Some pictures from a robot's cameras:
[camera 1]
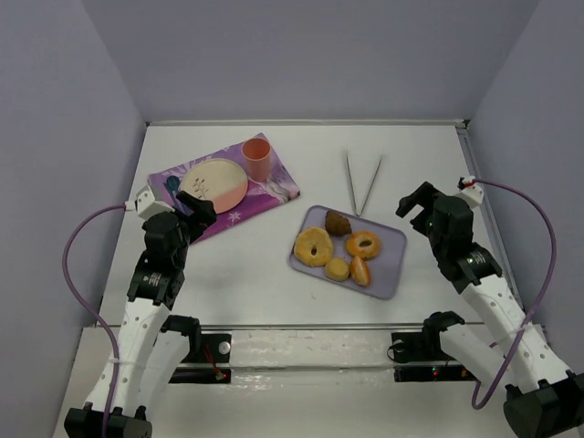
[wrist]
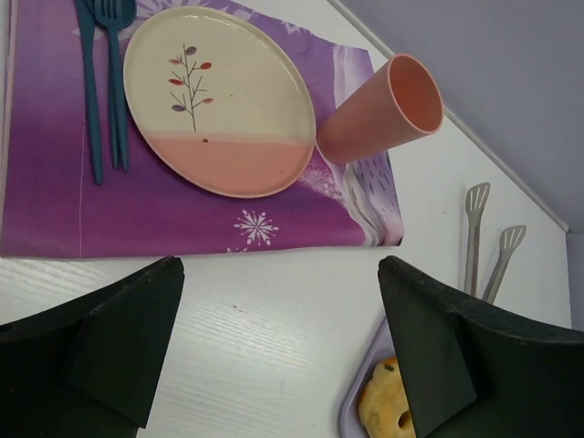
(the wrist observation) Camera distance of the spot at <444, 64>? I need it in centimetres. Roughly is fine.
60 centimeters
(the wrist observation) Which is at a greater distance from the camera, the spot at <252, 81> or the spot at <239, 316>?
the spot at <252, 81>
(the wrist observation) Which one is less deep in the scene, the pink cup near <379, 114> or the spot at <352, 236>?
the pink cup near <379, 114>
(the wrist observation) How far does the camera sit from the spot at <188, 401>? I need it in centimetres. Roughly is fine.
29 centimeters
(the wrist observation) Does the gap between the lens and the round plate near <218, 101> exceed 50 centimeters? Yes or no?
no
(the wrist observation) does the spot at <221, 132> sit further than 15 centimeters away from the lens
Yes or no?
yes
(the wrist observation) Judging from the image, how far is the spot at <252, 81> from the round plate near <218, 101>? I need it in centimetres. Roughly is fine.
5 centimeters
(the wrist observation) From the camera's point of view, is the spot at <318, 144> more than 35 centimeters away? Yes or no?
yes
